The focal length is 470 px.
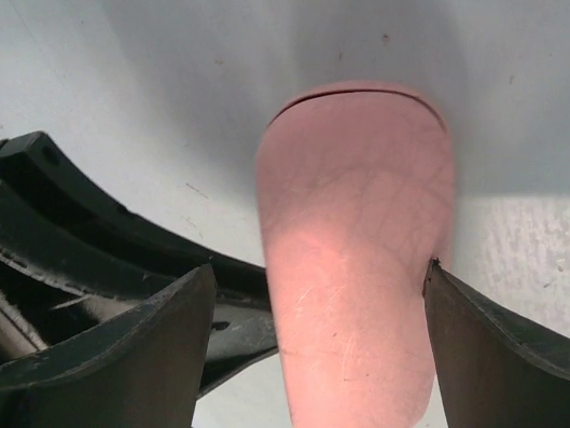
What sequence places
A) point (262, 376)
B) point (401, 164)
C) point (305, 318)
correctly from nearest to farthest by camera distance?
point (401, 164) < point (305, 318) < point (262, 376)

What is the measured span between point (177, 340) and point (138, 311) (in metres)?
0.012

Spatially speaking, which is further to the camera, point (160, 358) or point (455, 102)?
point (455, 102)

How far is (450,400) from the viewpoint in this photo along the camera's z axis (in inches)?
4.55

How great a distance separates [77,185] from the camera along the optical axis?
0.565 feet

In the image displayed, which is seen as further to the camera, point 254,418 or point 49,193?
point 254,418

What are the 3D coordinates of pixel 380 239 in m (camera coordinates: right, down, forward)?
(0.030, 0.008, 0.142)

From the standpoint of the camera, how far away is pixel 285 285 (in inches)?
6.23

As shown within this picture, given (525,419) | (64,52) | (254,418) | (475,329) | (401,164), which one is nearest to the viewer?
(525,419)

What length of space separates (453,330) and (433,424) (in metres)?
0.150

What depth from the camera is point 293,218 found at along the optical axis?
146 millimetres

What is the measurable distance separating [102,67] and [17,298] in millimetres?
152

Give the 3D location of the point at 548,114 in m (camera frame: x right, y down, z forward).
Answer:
(0.075, -0.028, 0.127)

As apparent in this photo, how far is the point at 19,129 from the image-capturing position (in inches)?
13.99

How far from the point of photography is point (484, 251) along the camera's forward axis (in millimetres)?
164

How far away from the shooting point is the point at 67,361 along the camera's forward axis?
7.9cm

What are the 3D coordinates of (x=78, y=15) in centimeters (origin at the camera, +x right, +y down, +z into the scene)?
(-10.2, -9.8, 23.9)

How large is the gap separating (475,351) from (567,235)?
7.0 centimetres

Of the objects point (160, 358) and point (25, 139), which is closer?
point (160, 358)

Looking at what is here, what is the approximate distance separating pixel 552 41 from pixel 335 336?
0.111 metres

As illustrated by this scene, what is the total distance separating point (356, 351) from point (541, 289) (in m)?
0.069

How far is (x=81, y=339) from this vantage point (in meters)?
0.091

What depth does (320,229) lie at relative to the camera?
0.144m
